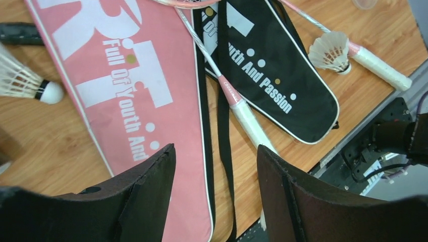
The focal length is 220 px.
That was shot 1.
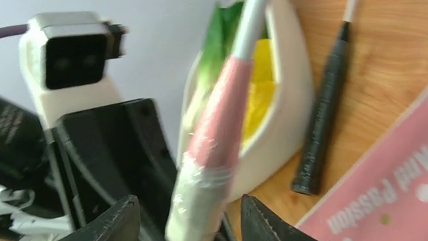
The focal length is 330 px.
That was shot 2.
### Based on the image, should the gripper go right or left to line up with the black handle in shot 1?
left

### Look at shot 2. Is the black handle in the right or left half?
right

